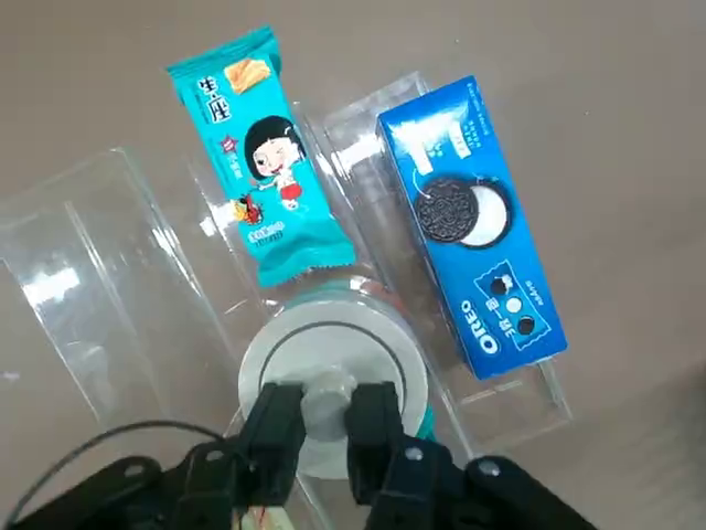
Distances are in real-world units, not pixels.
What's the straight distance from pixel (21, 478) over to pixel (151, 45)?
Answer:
382 mm.
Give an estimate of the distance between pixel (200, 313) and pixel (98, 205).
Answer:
117 mm.
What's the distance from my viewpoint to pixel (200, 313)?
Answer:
350 mm.
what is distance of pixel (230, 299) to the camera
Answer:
348 mm.
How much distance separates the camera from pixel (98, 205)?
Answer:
339 mm.
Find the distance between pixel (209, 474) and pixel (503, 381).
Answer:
308 mm.
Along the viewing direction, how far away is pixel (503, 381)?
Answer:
356 mm.
